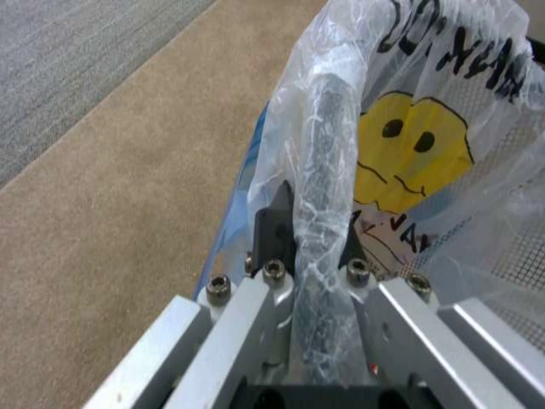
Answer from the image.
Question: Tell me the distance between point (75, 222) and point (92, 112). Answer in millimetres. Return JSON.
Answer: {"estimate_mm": 213}

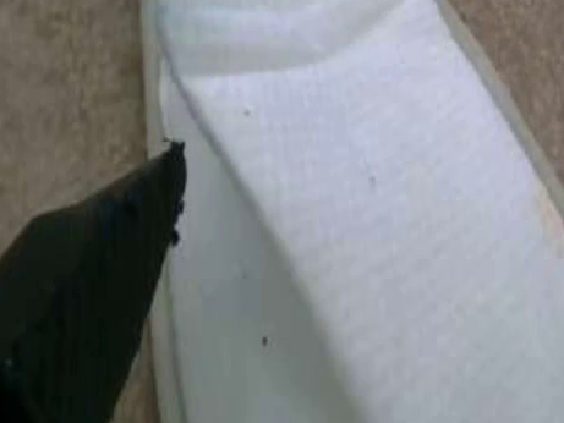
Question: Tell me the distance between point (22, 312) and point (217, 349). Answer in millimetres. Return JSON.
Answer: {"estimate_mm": 100}

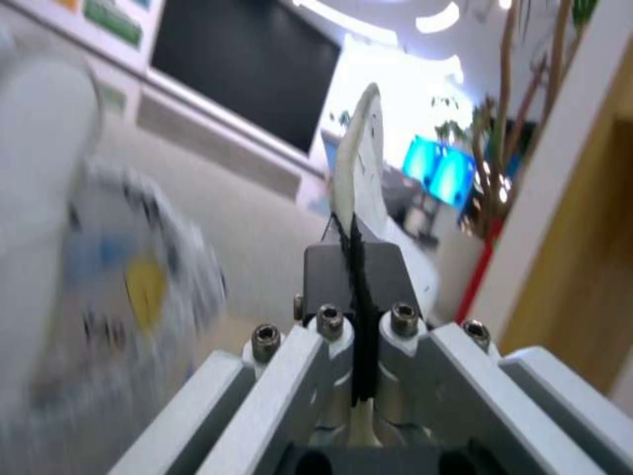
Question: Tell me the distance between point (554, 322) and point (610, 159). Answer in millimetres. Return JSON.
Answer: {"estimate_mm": 237}

